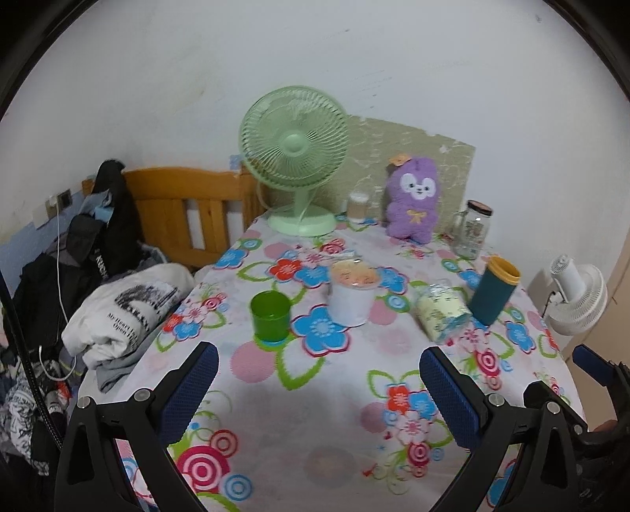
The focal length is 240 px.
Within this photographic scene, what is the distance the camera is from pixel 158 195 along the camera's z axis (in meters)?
0.676

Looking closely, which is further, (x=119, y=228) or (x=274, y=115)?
(x=119, y=228)

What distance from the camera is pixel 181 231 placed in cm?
75.4

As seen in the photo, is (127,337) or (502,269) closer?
(502,269)

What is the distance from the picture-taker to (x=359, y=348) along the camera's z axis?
0.301 meters

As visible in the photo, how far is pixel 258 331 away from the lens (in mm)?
292

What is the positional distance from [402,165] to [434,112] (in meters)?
0.188

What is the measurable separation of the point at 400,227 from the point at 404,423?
456 mm

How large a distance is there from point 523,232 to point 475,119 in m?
0.405

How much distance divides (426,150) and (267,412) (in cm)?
65.9

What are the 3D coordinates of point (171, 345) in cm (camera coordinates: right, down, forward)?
(-19.3, 9.3, 26.9)

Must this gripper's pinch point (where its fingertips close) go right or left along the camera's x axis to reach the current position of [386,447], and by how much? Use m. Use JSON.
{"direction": "right", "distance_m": 0.070}

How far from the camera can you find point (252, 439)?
0.192 meters

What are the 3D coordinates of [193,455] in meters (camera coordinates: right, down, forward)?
(-0.120, 0.175, 0.163)

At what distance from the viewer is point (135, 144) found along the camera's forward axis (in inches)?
23.46

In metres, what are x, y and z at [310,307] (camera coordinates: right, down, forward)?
(-0.011, 0.048, 0.359)

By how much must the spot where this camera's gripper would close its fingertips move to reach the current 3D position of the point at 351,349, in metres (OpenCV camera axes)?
(0.045, 0.061, 0.169)

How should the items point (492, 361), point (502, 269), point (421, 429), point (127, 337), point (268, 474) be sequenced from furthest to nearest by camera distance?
point (127, 337) → point (502, 269) → point (492, 361) → point (421, 429) → point (268, 474)

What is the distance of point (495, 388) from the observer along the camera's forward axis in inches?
9.46

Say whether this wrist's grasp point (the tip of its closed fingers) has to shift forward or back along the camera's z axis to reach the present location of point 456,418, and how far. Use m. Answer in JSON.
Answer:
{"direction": "back", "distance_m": 0.063}

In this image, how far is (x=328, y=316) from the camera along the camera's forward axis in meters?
0.346

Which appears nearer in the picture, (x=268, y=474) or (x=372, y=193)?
(x=268, y=474)

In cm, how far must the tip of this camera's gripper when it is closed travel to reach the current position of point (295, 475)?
15.5

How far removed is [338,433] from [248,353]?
145mm

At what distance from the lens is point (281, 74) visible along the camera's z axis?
18.40 inches

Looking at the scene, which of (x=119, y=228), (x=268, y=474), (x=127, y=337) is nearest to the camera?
(x=268, y=474)

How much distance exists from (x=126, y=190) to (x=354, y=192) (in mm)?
787
